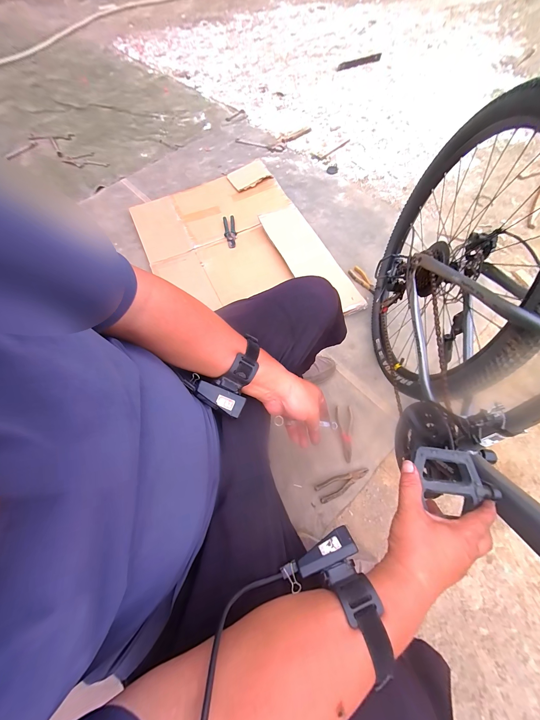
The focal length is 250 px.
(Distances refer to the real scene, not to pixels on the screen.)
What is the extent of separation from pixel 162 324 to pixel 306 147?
1.547m

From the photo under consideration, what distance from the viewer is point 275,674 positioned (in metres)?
0.191

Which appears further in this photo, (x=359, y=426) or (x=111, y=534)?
(x=359, y=426)

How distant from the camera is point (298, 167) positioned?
125.5 centimetres

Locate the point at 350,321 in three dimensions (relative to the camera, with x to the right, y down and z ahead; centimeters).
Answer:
(29.7, -14.1, 91.9)

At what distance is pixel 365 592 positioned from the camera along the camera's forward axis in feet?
0.770

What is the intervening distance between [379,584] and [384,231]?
4.057ft

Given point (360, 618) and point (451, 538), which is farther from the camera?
point (451, 538)

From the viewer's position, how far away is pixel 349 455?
0.738 metres

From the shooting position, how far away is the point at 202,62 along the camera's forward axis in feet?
5.565

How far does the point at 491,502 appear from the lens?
0.310 m

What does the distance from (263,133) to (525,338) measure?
1.662 meters

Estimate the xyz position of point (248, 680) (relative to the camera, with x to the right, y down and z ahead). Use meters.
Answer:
(-0.016, 0.244, 0.189)

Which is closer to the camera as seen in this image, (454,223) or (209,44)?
(454,223)

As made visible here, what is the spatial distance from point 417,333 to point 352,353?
315 mm

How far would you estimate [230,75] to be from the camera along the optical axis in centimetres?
163.9

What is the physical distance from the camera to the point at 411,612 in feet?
0.760

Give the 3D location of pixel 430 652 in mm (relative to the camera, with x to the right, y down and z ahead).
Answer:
(233, 425, 359)

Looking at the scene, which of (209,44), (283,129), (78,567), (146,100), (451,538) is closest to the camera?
(78,567)

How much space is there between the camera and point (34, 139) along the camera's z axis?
1.486 metres

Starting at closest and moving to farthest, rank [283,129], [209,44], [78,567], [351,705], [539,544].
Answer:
[78,567], [351,705], [539,544], [283,129], [209,44]

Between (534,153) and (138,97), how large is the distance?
2357 millimetres

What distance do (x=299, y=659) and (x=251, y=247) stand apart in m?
1.122
